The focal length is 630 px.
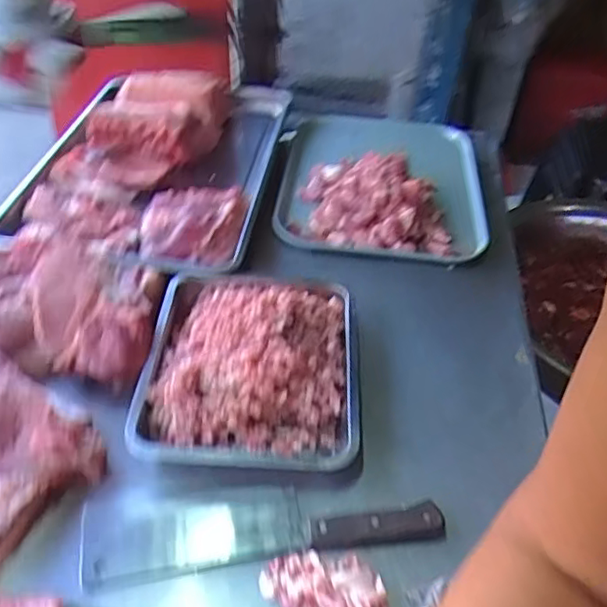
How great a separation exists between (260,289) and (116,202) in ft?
1.19

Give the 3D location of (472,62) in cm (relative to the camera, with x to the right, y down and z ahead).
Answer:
(55.8, -79.5, 206.5)

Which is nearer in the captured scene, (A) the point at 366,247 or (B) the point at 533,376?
(B) the point at 533,376

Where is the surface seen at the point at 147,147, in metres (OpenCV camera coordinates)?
(-0.272, -0.274, 1.094)

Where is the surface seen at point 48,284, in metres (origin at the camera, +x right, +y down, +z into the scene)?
(-0.321, -0.024, 0.788)

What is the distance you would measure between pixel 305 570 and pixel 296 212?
23.70 inches

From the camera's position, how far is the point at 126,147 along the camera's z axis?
110.8cm

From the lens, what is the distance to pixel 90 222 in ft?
3.07

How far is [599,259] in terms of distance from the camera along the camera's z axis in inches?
50.88

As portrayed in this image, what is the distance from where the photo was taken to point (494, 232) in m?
1.03

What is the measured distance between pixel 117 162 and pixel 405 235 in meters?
0.50

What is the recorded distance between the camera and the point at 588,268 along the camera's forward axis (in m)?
1.27

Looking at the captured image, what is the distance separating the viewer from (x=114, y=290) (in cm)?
81.8

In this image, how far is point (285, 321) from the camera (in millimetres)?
782

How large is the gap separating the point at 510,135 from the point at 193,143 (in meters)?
1.67

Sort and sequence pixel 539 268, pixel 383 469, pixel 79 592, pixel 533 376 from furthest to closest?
pixel 539 268 → pixel 533 376 → pixel 383 469 → pixel 79 592

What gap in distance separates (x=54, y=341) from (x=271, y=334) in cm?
26.1

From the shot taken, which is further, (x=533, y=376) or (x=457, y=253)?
(x=457, y=253)

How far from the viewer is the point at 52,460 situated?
64.4 cm

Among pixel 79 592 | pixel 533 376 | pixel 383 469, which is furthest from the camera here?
pixel 533 376

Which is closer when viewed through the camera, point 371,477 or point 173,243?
point 371,477

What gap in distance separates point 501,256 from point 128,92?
2.423 ft

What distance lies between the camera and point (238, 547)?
626 mm
